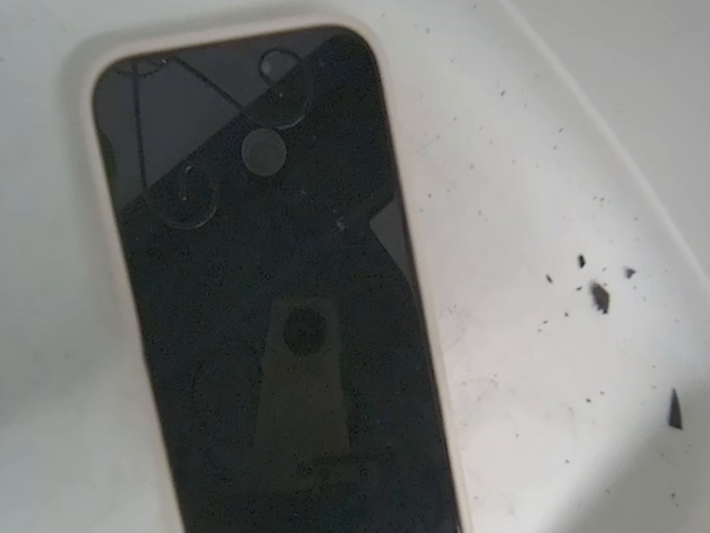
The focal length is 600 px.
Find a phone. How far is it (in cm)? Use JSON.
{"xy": [246, 143], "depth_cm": 14.8}
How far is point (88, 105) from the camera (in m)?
0.14
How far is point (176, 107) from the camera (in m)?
0.14
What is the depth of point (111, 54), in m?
0.14
